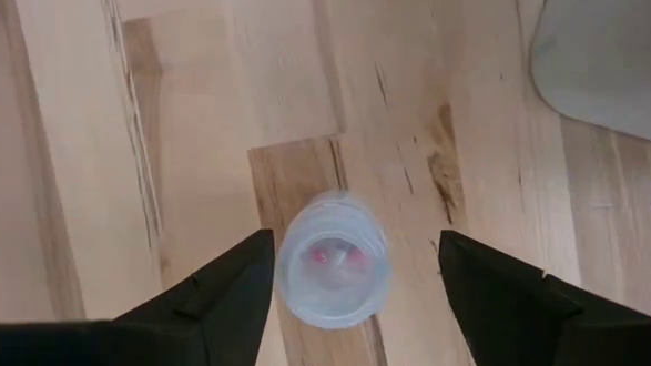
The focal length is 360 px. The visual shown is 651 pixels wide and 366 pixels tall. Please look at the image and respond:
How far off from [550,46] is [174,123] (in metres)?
0.165

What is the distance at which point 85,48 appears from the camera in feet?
0.533

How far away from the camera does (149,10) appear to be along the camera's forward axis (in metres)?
0.160

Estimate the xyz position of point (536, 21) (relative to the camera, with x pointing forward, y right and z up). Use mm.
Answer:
(149, 89, 68)

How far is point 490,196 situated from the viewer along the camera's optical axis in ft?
0.509

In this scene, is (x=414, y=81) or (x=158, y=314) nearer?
(x=158, y=314)

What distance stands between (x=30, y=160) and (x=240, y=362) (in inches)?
6.26

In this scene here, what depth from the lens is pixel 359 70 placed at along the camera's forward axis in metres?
0.156

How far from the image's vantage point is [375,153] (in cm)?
15.7

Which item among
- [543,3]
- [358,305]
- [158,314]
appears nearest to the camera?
[158,314]

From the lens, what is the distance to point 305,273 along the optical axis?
10.8cm

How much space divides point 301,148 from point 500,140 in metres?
0.086

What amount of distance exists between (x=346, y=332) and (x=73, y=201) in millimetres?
141

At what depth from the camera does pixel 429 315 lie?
16.0cm

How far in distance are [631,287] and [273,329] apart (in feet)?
0.520

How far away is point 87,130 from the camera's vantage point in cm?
16.5

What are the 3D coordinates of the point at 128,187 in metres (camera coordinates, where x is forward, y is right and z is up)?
(0.166, -0.091, -0.002)

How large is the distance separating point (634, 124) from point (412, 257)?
10.8 cm

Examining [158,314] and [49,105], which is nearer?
[158,314]

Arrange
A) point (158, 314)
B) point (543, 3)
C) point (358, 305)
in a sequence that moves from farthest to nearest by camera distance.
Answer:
point (543, 3), point (358, 305), point (158, 314)

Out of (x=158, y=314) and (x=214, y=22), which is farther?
(x=214, y=22)

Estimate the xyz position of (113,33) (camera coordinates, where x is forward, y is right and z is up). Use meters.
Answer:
(0.161, -0.096, 0.067)

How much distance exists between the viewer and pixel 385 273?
0.357ft
